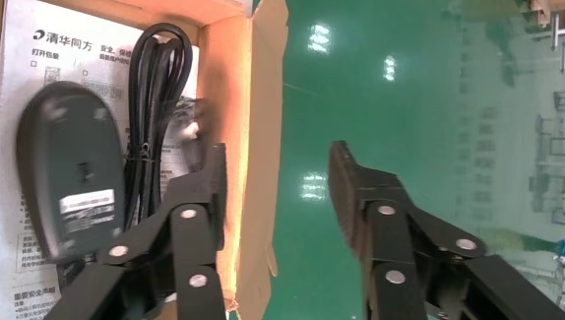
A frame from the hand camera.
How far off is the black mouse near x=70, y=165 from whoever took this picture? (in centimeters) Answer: 25.6 cm
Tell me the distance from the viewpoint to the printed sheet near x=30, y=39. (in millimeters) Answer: 254 mm
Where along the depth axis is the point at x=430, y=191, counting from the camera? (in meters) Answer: 2.472 m
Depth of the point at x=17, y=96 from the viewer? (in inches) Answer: 9.8 in
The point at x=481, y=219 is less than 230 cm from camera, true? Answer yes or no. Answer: no
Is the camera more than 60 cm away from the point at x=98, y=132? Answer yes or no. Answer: no
